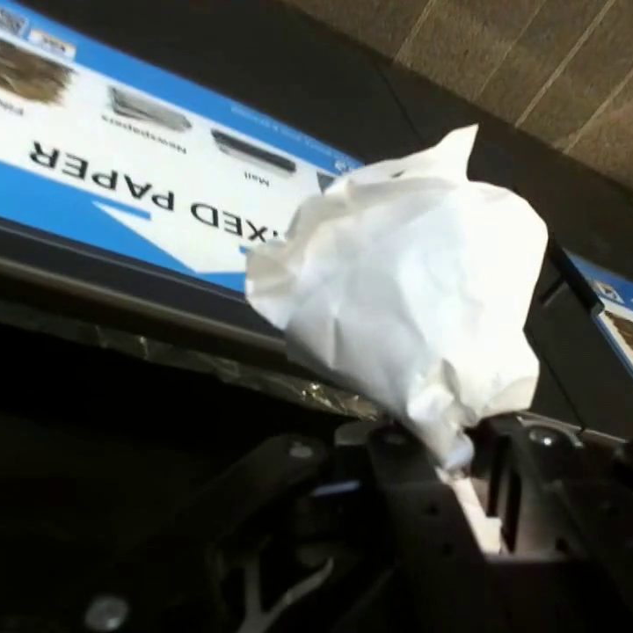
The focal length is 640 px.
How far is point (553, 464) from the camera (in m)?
0.123
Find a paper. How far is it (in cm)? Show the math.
Location: (391, 287)
Endpoints: (325, 375), (540, 218)
Span in the image = sqrt((540 - 325)^2 + (375 - 218)^2) = 266 px
True span ≈ 6.2 cm
Distance from the camera = focal length * true span / span in the image = 640 * 6.2 / 266 = 14.9 cm
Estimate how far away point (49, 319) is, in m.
0.276
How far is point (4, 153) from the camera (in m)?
0.276
